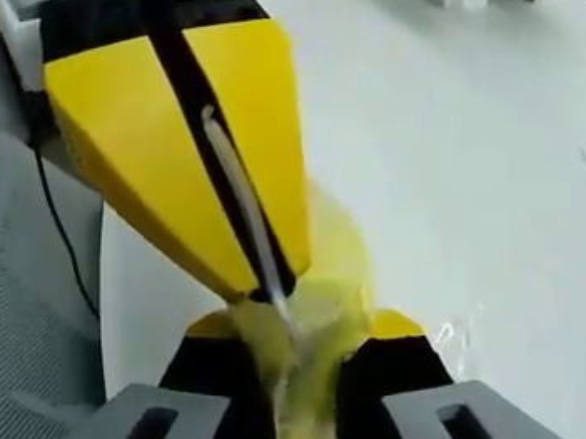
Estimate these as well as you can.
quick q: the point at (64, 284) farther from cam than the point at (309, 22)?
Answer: No.
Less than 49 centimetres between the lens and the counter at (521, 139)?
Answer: Yes.
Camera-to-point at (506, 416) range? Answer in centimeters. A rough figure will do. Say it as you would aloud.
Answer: Five centimetres.
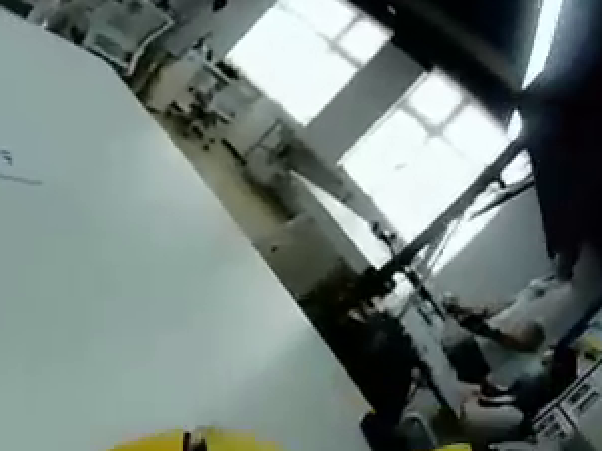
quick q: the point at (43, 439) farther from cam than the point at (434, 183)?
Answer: No.
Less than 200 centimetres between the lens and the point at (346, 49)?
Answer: No.
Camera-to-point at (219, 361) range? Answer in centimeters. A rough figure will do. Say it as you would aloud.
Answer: Forty-two centimetres.
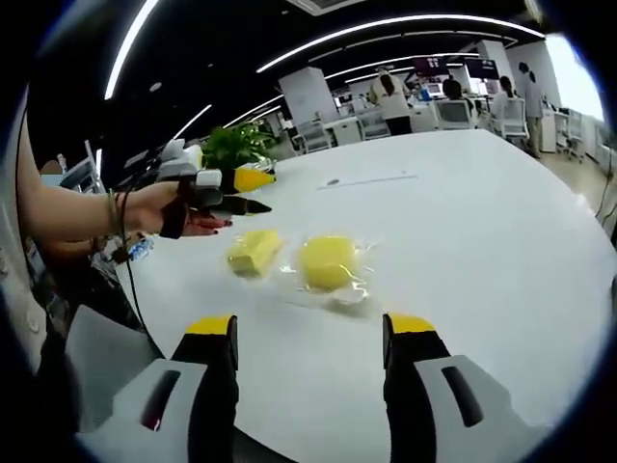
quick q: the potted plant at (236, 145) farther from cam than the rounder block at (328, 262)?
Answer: Yes.
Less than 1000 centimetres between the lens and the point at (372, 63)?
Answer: Yes.
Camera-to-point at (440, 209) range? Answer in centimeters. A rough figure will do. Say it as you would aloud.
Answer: Thirty-one centimetres.
